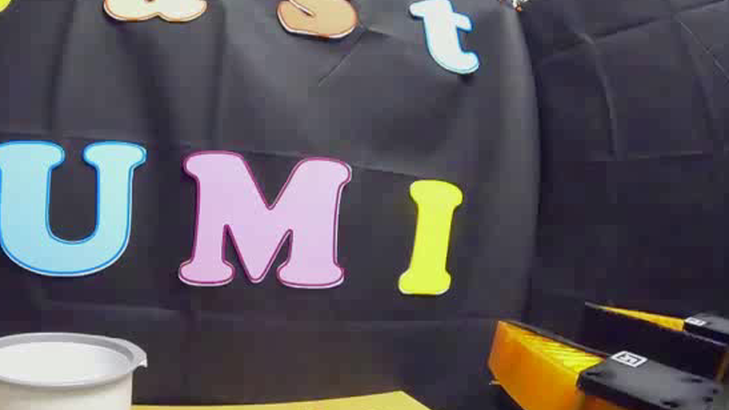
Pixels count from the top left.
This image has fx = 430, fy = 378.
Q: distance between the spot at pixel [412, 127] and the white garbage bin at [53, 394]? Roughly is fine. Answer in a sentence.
I'd say 94 cm.
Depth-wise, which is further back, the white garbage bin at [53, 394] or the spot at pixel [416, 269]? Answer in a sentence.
The more distant is the spot at pixel [416, 269].
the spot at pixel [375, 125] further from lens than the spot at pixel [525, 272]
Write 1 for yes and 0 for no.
0
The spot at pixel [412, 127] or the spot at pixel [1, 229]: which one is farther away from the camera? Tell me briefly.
Farther: the spot at pixel [412, 127]
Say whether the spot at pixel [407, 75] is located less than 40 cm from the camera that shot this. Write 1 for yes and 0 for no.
0
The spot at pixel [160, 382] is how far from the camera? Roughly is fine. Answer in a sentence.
That's 72 cm.
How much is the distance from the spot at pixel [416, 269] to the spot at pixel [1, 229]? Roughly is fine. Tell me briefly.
~90 cm
